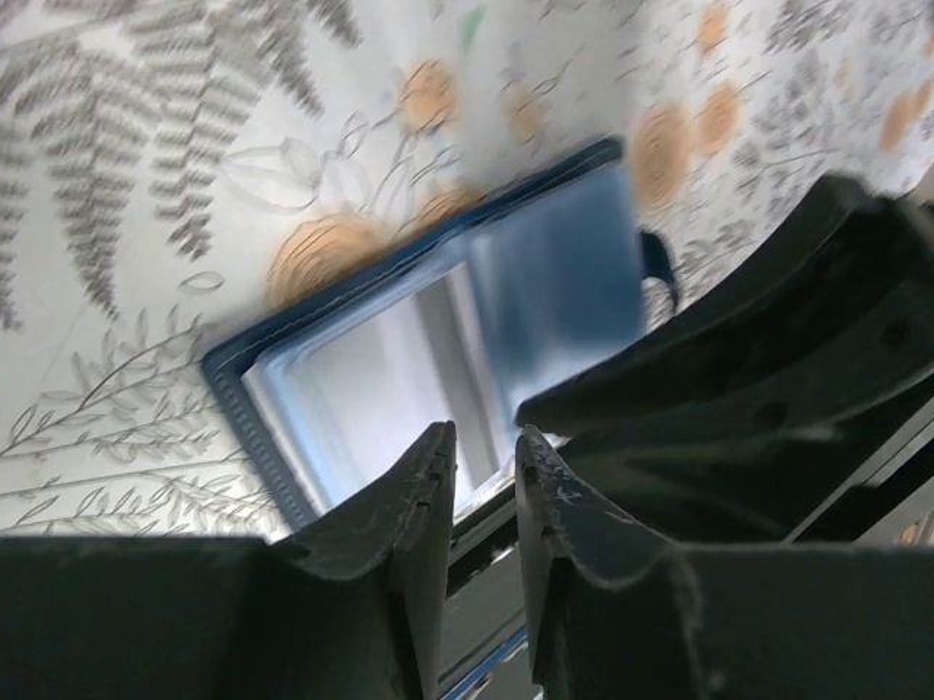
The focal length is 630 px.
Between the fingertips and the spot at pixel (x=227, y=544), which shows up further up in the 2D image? In the 2D image, the fingertips appear further up.
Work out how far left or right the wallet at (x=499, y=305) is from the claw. 0.005m to the right, roughly.
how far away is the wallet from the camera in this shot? I'd say 0.201m.
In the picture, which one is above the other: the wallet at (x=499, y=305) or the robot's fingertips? The wallet at (x=499, y=305) appears above the robot's fingertips in the picture.
